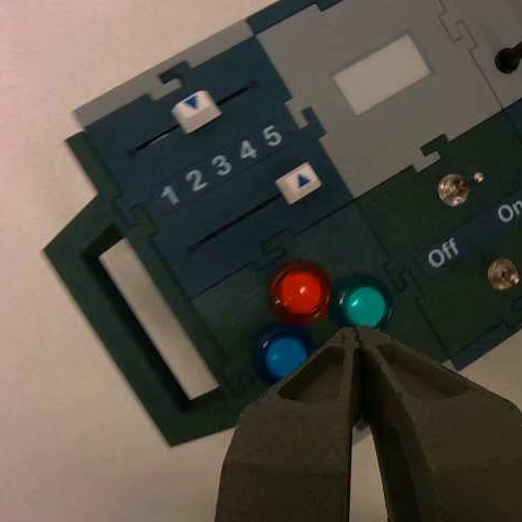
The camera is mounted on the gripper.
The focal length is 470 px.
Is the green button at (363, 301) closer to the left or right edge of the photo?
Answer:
right
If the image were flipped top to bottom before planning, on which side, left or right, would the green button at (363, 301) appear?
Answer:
right
